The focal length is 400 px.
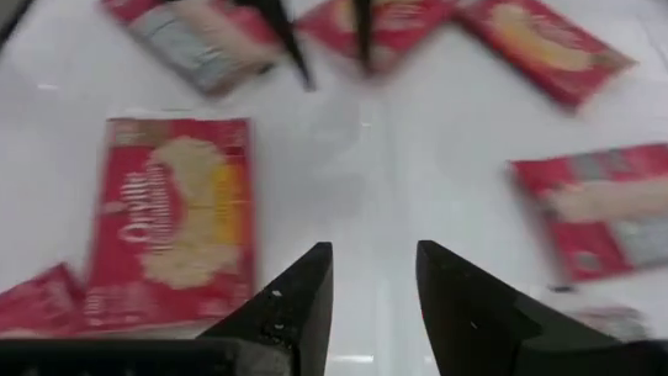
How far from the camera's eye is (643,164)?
33.0cm

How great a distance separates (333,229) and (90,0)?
0.332 meters

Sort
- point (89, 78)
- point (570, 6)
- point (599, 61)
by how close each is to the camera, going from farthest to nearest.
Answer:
point (570, 6)
point (599, 61)
point (89, 78)

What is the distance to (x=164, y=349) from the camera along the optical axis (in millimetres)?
35

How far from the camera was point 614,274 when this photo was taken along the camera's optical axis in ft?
0.922

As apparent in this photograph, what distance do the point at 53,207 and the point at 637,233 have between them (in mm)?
422

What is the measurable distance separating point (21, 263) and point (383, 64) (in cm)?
31.0

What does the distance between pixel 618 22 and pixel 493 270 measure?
364 mm

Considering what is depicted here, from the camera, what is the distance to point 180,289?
0.241 meters

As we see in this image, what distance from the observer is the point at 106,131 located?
31.0 cm

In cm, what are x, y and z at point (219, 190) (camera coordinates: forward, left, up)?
(27.8, 7.9, -0.2)

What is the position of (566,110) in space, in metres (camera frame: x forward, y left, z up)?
(0.371, -0.217, 0.072)

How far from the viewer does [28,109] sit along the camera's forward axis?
1.027ft

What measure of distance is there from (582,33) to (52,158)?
500 millimetres

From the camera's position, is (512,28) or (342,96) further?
(512,28)

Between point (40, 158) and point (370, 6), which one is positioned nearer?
point (370, 6)

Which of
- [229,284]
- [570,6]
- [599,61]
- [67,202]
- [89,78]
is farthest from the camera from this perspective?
[570,6]

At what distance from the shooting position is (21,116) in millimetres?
309

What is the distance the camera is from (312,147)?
323 mm

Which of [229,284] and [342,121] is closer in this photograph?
[229,284]

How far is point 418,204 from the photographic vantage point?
305 mm

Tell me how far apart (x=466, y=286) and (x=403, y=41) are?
0.340 meters

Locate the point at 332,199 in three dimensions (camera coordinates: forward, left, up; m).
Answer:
(0.300, 0.001, -0.008)
